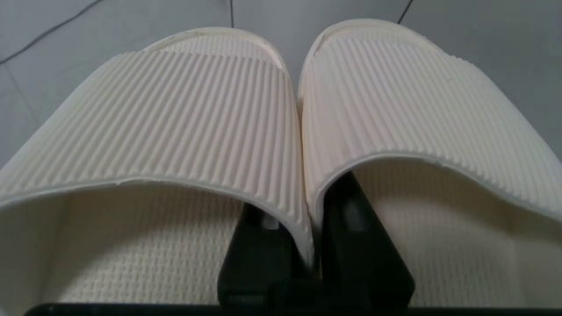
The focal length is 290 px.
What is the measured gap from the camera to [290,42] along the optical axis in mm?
309

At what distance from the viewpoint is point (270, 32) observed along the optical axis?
32.6 centimetres

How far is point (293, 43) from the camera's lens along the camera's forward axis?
30.7 cm

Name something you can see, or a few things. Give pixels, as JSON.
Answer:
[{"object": "white slippers", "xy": [201, 114]}]
